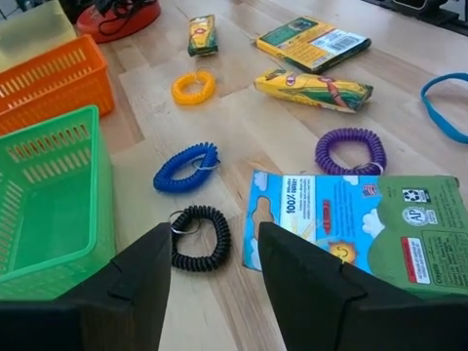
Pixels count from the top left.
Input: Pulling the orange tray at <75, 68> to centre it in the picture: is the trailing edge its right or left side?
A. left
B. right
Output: A
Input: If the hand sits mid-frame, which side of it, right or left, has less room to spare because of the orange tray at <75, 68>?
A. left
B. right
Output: A
